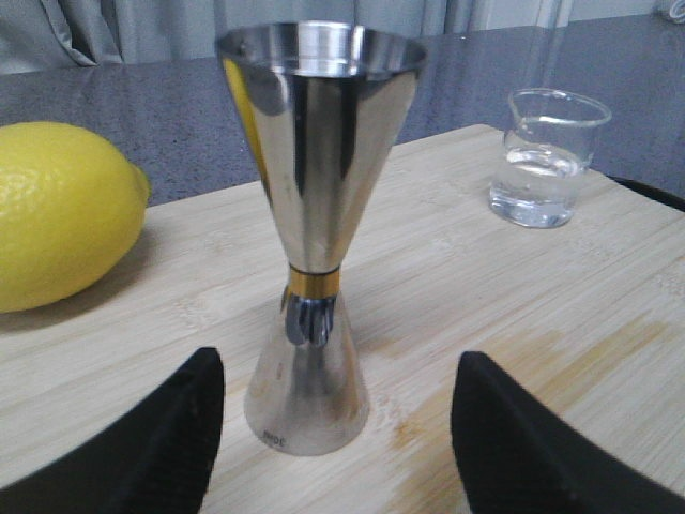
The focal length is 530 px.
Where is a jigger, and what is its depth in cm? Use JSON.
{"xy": [316, 246], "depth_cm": 13.2}
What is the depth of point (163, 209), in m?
0.275
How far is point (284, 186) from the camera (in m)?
0.119
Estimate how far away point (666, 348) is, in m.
0.210
